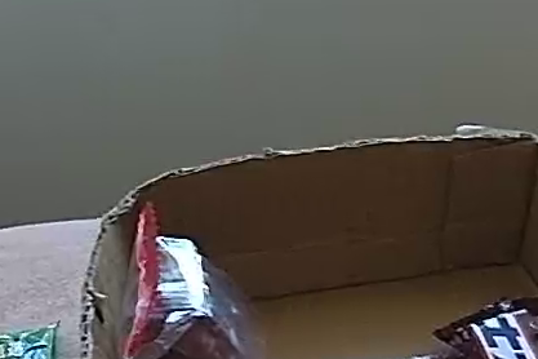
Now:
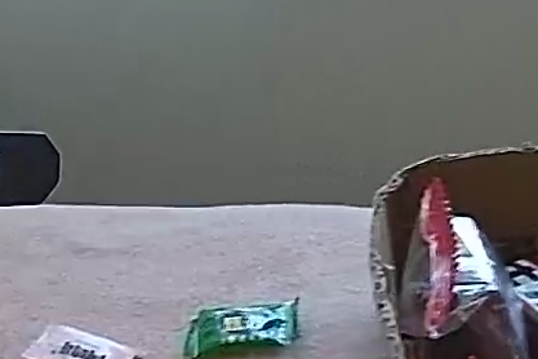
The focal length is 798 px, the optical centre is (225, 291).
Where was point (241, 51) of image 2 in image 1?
[72, 54]
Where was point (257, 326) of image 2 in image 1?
[18, 353]
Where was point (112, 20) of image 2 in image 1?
out of view
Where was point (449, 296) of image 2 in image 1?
[150, 325]
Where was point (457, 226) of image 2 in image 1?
[172, 249]
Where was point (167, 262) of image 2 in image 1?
out of view
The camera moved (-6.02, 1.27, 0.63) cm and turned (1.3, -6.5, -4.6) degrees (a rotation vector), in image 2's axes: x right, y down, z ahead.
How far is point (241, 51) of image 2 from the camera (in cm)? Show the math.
Match in image 1: (72, 54)
Lens distortion: too large to triangulate
Depth ~ 73.3 cm
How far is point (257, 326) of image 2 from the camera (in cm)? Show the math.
Match in image 1: (18, 353)
Lens distortion: too large to triangulate
Depth ~ 30.6 cm
